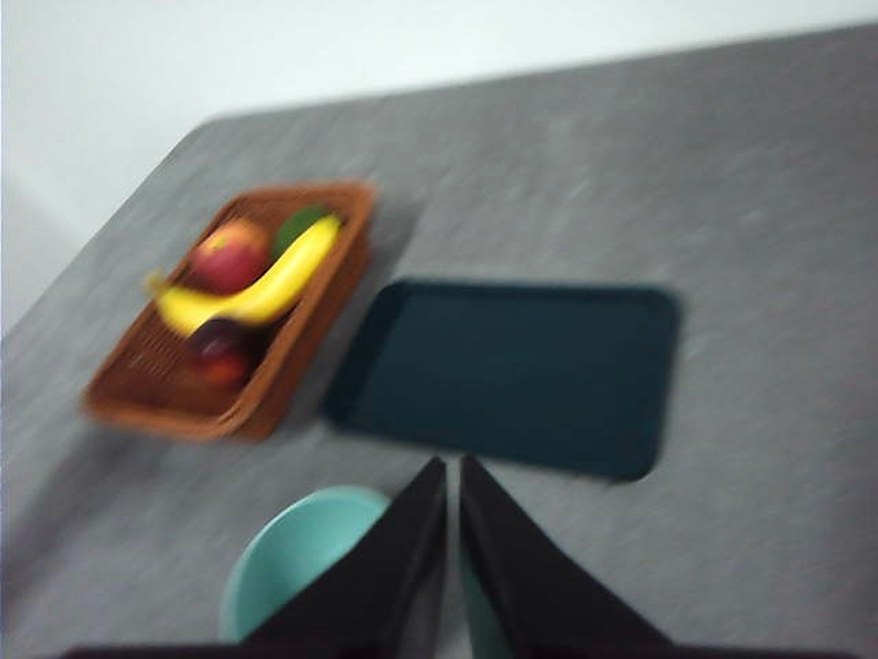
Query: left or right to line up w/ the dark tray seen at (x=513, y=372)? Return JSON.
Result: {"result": "right"}
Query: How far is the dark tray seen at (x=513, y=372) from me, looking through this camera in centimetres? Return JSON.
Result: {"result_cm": 46.6}
